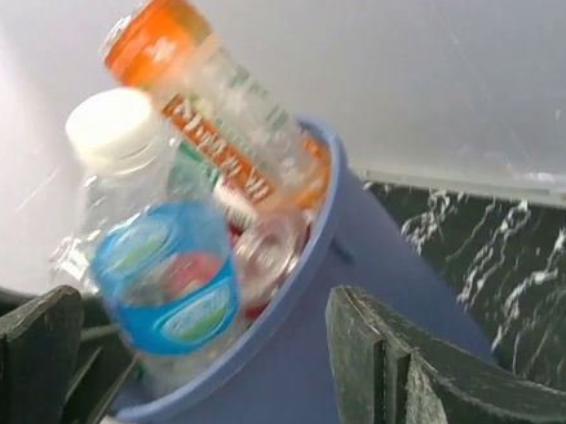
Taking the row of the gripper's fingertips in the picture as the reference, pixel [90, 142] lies above it.
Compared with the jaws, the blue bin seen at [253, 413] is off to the right.
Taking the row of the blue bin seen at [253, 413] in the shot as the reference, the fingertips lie above it.
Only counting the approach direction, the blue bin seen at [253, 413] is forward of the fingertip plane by 3.2 cm.
